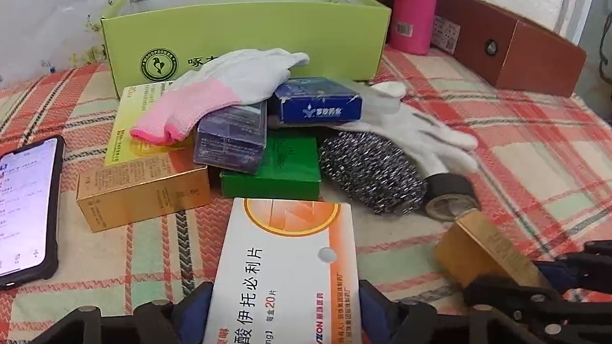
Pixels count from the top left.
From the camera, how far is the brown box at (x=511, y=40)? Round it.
34 cm or so.
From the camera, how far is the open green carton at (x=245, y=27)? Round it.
27 cm or so.
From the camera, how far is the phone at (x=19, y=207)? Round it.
19 cm or so.
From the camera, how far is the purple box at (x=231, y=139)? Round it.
18 cm or so.
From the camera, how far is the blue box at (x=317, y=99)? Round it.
21 cm or so.
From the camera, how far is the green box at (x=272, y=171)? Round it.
21 cm or so.
